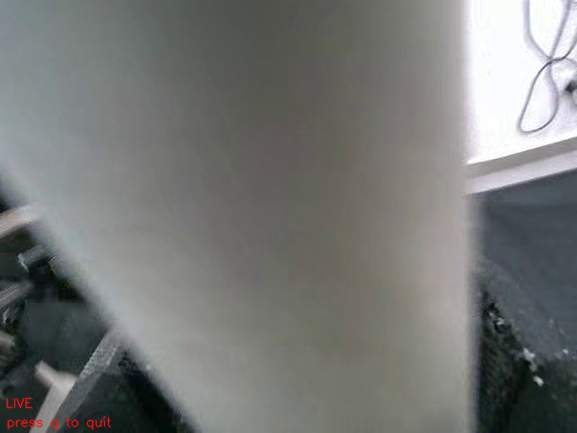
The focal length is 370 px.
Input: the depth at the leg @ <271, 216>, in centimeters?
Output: 4.7 centimetres.
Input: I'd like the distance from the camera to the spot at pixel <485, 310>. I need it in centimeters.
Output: 6.2 centimetres.
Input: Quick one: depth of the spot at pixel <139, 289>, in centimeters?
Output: 5.7 centimetres.
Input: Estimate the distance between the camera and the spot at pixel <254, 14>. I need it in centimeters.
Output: 4.0 centimetres.
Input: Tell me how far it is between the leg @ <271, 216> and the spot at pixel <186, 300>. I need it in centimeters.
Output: 2.1 centimetres.
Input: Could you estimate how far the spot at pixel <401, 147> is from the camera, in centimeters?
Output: 4.5 centimetres.
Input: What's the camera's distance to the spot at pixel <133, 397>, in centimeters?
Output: 6.4 centimetres.
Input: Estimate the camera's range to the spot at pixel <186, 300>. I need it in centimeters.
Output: 5.6 centimetres.
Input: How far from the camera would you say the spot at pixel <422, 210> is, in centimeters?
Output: 4.9 centimetres.
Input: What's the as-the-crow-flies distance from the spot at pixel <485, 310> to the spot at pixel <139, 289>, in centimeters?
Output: 5.8 centimetres.
